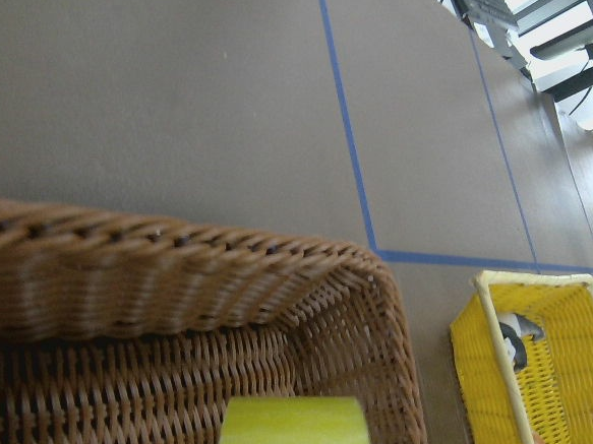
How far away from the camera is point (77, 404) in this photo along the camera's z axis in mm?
196

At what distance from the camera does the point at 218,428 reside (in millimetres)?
234

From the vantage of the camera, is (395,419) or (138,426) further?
(395,419)

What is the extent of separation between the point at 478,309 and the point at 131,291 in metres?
0.285

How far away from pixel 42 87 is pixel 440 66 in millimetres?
533

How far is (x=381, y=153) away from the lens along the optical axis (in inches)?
17.74

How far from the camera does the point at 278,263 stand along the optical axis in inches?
8.66

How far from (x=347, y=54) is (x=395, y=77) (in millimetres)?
85

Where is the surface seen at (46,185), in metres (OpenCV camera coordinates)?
(-0.116, -0.017, 0.220)

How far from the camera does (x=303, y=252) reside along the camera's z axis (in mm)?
231

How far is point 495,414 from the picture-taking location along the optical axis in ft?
1.209

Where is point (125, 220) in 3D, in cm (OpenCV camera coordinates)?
(-6.1, 0.0, 16.9)

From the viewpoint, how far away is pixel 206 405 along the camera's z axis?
0.235 meters

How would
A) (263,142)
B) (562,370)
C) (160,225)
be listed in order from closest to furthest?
(160,225) < (263,142) < (562,370)

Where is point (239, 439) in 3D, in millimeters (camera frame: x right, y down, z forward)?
(-20, 75, 162)

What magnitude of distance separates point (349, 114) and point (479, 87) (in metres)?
0.394

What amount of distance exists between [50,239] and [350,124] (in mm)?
317

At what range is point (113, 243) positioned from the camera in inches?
6.54

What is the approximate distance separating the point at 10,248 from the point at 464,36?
0.764m

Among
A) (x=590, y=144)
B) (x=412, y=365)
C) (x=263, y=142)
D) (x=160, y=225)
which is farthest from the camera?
(x=590, y=144)

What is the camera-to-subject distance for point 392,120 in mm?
487

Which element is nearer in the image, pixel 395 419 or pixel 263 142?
pixel 395 419

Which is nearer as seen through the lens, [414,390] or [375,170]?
[414,390]
